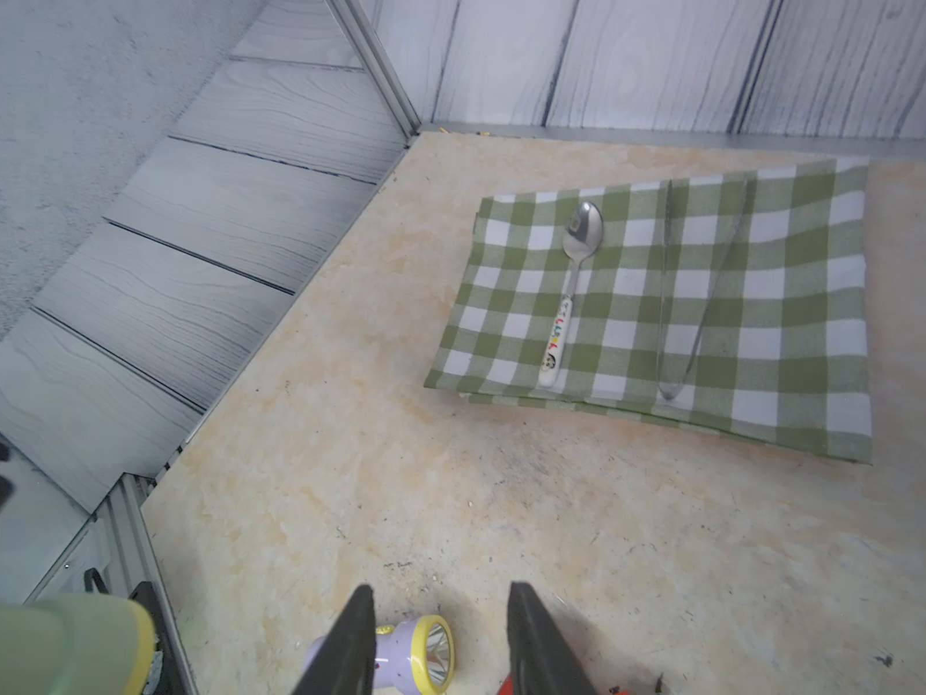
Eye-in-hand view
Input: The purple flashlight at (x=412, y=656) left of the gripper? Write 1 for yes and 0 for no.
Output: 1
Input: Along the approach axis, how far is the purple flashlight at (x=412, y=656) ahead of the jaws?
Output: 3.7 inches or so.
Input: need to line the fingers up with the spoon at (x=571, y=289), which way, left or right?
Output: Easy: right.
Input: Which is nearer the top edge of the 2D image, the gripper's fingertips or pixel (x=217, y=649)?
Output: The gripper's fingertips are nearer the top of the 2D image than pixel (x=217, y=649).
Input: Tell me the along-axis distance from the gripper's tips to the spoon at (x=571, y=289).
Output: Roughly 11.4 inches ahead of the tips.
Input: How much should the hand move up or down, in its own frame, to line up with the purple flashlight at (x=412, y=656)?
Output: Shift 7.7 inches down.
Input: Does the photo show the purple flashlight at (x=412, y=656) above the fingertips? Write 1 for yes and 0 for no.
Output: 0.
